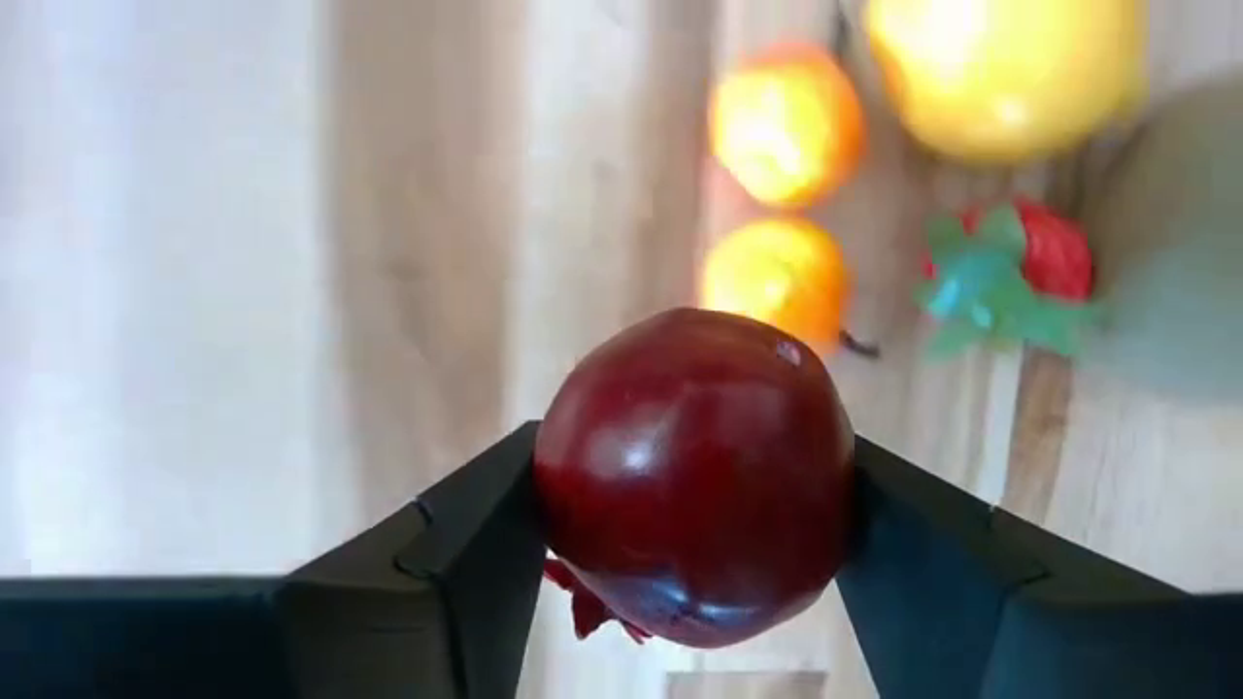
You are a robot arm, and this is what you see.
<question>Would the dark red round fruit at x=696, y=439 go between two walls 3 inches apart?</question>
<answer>Yes</answer>
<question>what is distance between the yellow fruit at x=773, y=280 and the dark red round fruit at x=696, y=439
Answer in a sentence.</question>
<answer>The distance from the yellow fruit at x=773, y=280 to the dark red round fruit at x=696, y=439 is 2.3 inches.</answer>
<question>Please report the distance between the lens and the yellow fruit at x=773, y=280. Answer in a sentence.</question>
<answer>The yellow fruit at x=773, y=280 appears at a camera distance of 5.0 inches.</answer>
